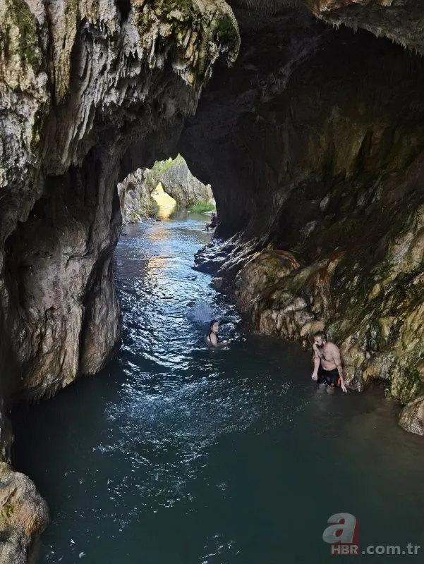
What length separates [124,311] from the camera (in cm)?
1415

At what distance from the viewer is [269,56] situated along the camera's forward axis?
12125 millimetres

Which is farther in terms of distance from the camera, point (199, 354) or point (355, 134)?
point (355, 134)

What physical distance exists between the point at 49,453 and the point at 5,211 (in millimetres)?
3910

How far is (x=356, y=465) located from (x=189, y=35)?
22.3ft

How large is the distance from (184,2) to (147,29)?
61cm

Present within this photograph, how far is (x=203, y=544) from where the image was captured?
17.6 ft

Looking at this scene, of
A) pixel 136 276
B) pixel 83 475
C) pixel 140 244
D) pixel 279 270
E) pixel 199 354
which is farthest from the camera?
pixel 140 244

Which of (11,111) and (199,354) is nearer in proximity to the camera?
(11,111)

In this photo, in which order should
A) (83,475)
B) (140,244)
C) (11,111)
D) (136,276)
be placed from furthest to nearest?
1. (140,244)
2. (136,276)
3. (83,475)
4. (11,111)

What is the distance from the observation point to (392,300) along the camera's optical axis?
9430 mm

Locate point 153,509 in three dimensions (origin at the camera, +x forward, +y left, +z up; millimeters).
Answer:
(5902, 799, -3103)

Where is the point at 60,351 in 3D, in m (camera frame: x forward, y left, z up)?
(8.57, 3.00, -1.38)

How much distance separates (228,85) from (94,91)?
8.53 meters

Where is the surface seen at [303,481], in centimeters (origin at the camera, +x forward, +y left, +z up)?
(646, -137, -298)

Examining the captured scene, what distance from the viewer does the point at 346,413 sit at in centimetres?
820

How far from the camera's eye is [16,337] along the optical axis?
7.47 metres

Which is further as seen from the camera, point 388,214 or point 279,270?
point 279,270

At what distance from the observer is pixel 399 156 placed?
41.6ft

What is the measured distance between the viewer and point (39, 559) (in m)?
5.09

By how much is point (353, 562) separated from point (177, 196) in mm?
44955

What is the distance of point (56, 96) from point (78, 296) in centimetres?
413

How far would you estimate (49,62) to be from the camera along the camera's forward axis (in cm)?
544
